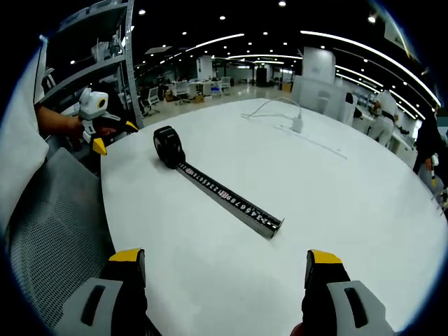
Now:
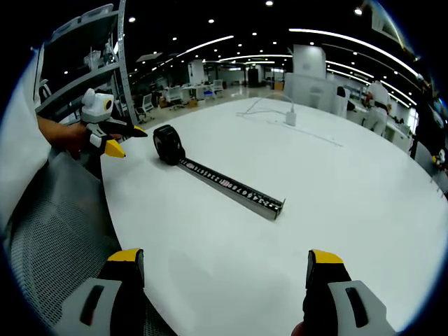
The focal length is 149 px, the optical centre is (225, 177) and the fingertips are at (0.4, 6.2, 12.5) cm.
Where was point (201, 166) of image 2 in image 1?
[200, 173]
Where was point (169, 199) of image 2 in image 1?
[165, 205]
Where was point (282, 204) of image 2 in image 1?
[280, 223]
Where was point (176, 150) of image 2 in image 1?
[176, 154]
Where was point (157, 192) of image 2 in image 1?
[155, 194]
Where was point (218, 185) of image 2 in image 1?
[216, 195]
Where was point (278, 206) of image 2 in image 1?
[276, 225]
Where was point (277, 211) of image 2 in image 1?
[275, 230]
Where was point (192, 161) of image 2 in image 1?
[191, 166]
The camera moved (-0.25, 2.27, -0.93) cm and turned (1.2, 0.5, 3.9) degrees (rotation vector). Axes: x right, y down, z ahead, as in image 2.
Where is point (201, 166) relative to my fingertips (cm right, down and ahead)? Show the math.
In image 1: (200, 173)
Lens distortion: small
Corrected for the turn = (200, 173) rotated by (-1.2, -0.5, -3.9) degrees = (199, 178)
Shift in y = 178 - 166 = 12 px
Pixels from centre = 178 - 177 = 1 px
Depth = (focal length * move down - pixels from centre * move ahead) / shift = (149 * 2.27 - 1 * (-0.93)) / 12 = (338.23 - (-0.93)) / 12 = 339.16 / 12 = 28.3 cm
Right of the camera ~ -4.7 cm
Down from the camera ~ -2.2 cm
Offset = (right, down, depth) - fingertips = (-4.7, -2.2, 28.3) - (0.4, 6.2, 12.5) = (-5.1, -8.4, 15.8) cm
Between the fingers? no
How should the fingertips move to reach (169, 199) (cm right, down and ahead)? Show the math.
In image 1: (165, 205)
Lens distortion: too large to triangulate
Depth by eye ~ 23.6 cm
Right of the camera ~ -9.6 cm
Down from the camera ~ 3.6 cm
Offset = (right, down, depth) - fingertips = (-9.6, 3.6, 23.6) - (0.4, 6.2, 12.5) = (-10.0, -2.6, 11.1) cm
Between the fingers? no
